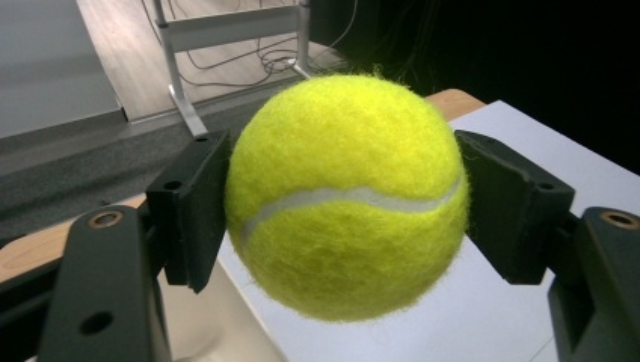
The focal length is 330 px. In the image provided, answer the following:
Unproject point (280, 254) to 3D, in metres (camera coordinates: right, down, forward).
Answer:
(-0.010, 0.018, 0.079)

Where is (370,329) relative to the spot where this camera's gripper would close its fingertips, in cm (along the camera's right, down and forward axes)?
(4.3, 14.4, 19.9)

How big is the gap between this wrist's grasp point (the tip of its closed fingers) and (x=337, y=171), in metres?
0.035

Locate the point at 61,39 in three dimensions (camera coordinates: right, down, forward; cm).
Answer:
(-98.0, -53.6, 123.1)

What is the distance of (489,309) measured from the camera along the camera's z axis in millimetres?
330

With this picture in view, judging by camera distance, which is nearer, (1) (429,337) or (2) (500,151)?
(2) (500,151)

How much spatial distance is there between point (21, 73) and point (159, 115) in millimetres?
541

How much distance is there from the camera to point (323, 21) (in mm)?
2008

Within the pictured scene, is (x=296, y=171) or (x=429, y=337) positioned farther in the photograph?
(x=429, y=337)

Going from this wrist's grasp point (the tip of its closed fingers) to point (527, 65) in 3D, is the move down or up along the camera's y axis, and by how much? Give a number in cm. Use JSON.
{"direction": "up", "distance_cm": 44.0}

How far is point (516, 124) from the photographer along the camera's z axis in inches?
22.98

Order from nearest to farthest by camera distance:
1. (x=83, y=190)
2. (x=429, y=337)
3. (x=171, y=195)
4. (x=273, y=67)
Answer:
(x=171, y=195), (x=429, y=337), (x=83, y=190), (x=273, y=67)

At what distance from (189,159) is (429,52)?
1693 millimetres

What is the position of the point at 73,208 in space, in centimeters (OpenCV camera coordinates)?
(-91.9, 10.3, 121.0)

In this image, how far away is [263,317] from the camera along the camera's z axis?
0.305 metres

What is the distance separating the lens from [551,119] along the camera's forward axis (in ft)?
4.038

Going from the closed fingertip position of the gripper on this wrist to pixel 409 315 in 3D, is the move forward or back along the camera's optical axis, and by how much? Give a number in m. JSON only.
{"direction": "forward", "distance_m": 0.212}

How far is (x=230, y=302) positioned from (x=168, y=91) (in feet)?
6.275

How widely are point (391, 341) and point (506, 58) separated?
1381mm

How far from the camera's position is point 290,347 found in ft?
0.946

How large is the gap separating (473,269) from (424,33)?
55.57 inches

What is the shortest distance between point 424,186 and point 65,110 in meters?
1.756

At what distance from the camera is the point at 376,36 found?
180.1 centimetres

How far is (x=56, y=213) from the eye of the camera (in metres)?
1.190

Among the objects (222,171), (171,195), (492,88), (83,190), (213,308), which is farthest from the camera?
(492,88)

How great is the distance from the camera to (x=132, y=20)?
8.352 feet
